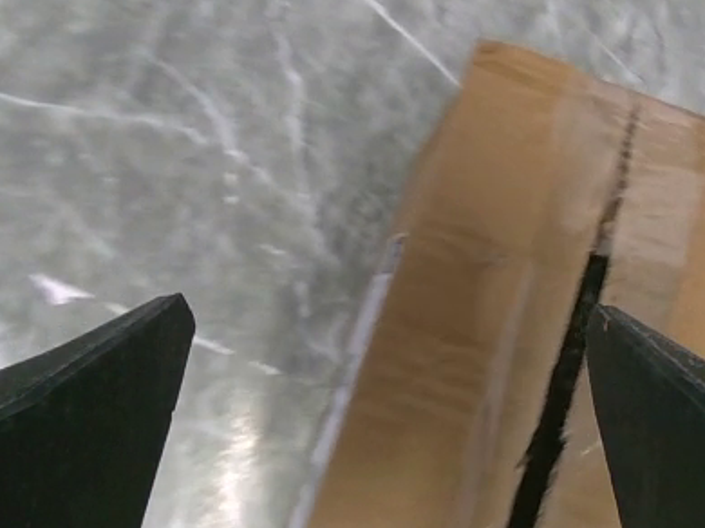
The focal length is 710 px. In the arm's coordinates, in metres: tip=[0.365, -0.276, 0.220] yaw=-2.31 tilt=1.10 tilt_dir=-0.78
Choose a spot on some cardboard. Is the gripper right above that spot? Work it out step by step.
Cardboard: pixel (546, 154)
Spot straight below the gripper: (378, 341)
Offset right in the image ≈ 0.051 m
Offset up in the image ≈ 0.059 m
Image right, in the arm's axes = (cos(yaw), sin(yaw)) = (cos(-2.31), sin(-2.31)) = (-0.674, -0.739)
Image up, in the arm's axes = (-sin(yaw), cos(yaw)) = (0.739, -0.674)
Move = offset right × image right + offset up × image up = 0.051 × (-0.674, -0.739) + 0.059 × (0.739, -0.674) = (0.009, -0.077) m
Target = tip + move = (0.365, -0.276) + (0.009, -0.077) = (0.374, -0.353) m
Length of the move = √(0.009² + (-0.077)²) = 0.078 m
Lined up (within 0.02 m)? 0.078 ≥ 0.02, so no
